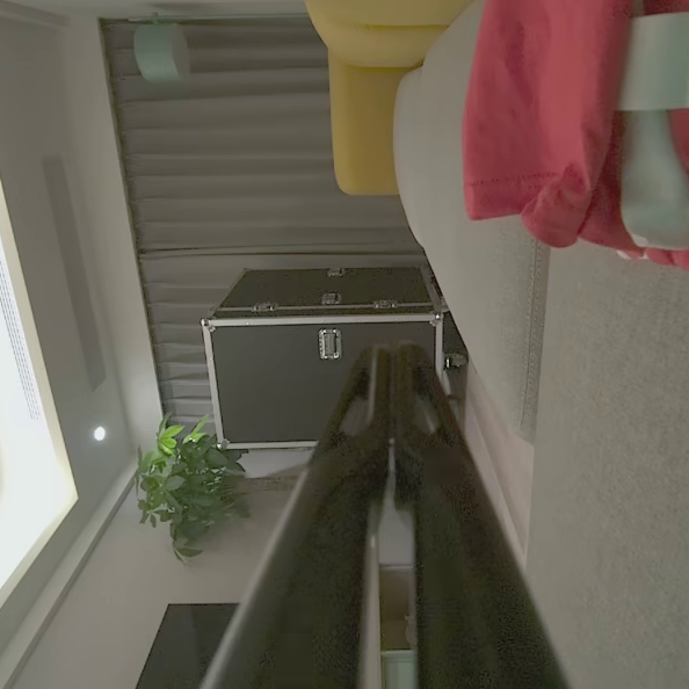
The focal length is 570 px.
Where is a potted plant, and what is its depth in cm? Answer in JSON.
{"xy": [189, 487], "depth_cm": 336.6}
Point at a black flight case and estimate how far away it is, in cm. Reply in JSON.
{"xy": [323, 354], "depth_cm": 283.2}
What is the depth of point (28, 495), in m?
3.182
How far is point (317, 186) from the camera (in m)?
3.657
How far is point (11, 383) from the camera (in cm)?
307.7
